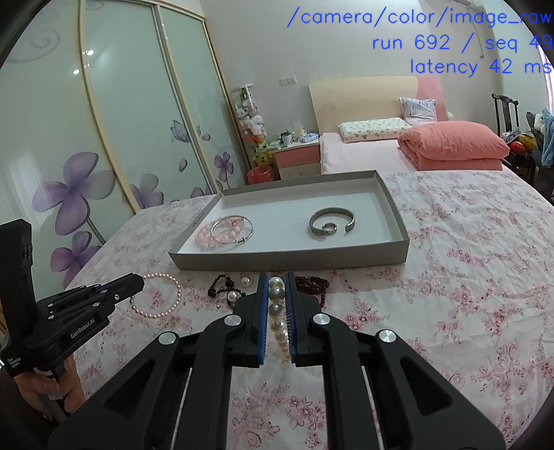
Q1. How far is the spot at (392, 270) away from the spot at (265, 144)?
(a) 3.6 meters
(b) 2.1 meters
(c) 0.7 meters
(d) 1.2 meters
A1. (b) 2.1 meters

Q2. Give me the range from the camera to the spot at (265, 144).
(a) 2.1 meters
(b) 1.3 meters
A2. (a) 2.1 meters

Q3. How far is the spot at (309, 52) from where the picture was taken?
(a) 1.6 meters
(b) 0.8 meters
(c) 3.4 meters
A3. (a) 1.6 meters

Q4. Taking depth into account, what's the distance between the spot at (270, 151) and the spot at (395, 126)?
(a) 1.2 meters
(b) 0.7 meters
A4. (a) 1.2 meters

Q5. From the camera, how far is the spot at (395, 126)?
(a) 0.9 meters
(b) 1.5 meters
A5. (b) 1.5 meters

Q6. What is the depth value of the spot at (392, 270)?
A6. 0.2 meters

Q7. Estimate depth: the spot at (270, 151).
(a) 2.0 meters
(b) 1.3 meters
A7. (a) 2.0 meters

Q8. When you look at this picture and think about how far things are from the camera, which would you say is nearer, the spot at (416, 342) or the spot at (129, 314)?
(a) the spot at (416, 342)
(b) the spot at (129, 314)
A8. (a) the spot at (416, 342)

